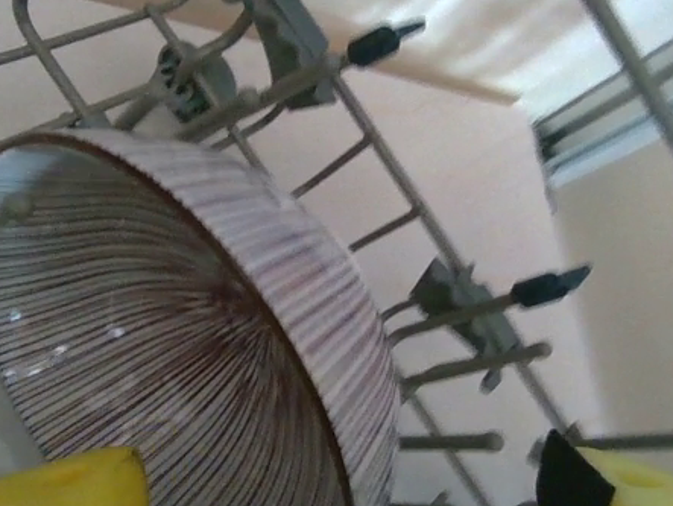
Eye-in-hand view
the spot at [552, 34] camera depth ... 33.9 cm
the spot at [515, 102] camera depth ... 40.6 cm
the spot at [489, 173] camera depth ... 35.5 cm
